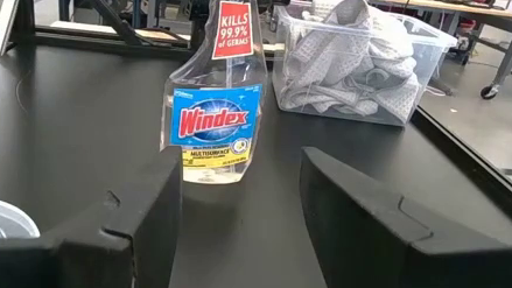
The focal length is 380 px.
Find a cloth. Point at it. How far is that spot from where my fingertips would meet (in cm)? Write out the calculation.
Where the fingertips would meet: at (244, 159), depth ~ 10.9 cm
Cloth: at (350, 62), depth ~ 55.6 cm
Ahead = object depth - fingertip depth = 55.6 - 10.9 = 44.7 cm
Right of the fingertips ~ 20.0 cm
Down from the fingertips ~ -6.7 cm
Total distance = sqrt(ahead**2 + right**2 + down**2) = sqrt(44.7**2 + 20.0**2 + (-6.7)**2) = 49.4 cm
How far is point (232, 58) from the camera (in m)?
0.355
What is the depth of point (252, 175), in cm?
43.7
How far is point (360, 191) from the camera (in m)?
0.076
